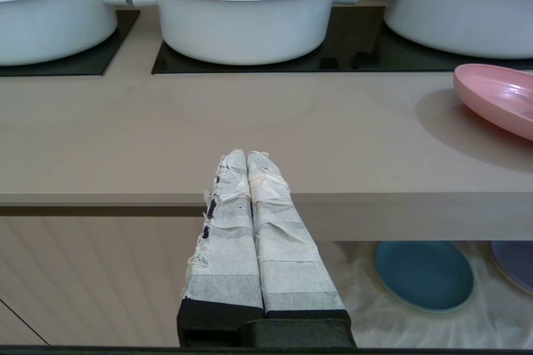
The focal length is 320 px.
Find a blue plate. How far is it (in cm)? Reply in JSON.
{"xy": [424, 276], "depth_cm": 65.4}
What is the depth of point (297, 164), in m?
0.331
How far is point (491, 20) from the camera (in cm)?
43.0
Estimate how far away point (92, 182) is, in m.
0.322
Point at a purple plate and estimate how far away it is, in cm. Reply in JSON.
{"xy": [514, 263], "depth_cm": 63.2}
